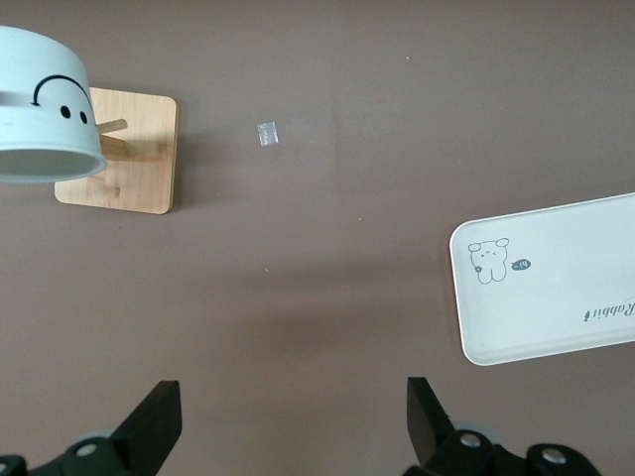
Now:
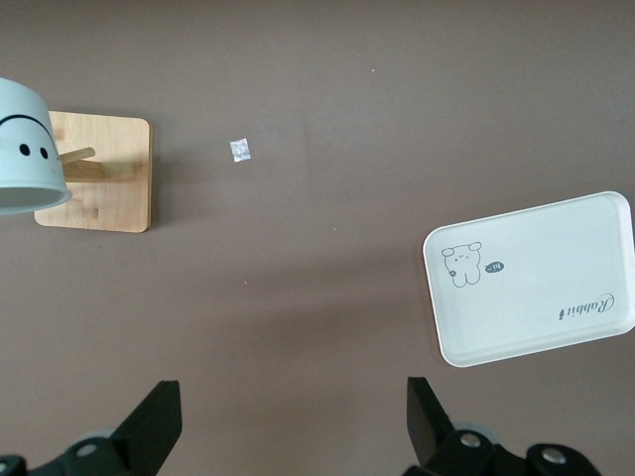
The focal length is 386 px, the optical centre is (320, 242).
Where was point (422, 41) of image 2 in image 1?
[459, 29]
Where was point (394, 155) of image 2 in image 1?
[425, 145]
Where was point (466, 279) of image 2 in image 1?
[492, 275]
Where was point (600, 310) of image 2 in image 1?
[627, 314]
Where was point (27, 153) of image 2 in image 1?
[67, 115]
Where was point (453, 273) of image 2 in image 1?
[479, 269]
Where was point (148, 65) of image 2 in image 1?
[177, 43]
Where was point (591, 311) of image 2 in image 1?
[618, 314]
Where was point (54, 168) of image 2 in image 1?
[92, 133]
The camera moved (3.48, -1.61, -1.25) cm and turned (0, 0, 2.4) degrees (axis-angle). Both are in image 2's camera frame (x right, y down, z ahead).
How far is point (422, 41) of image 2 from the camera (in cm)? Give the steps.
Match in image 1: (459, 29)
Lens distortion: small
Without the rotation = (459, 29) rotated by (0, 0, -2.4) degrees = (450, 23)
Shift in x = 450 − 422 = 28 px
Pixels from centre = 450 − 320 = 130 px
Depth = (focal length × move right − pixels from centre × move ahead) / shift = (386 × 3.48 − 130 × (-1.25)) / 28 = (1343.28 − (-162.5)) / 28 = 1505.78 / 28 = 53.8 cm
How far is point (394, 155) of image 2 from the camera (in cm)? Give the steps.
Match in image 1: (425, 145)
Lens distortion: small
Without the rotation = (425, 145) rotated by (0, 0, -2.4) degrees = (421, 141)
Shift in x = 421 − 394 = 27 px
Pixels from centre = 421 − 320 = 101 px
Depth = (focal length × move right − pixels from centre × move ahead) / shift = (386 × 3.48 − 101 × (-1.25)) / 27 = (1343.28 − (-126.25)) / 27 = 1469.53 / 27 = 54.4 cm
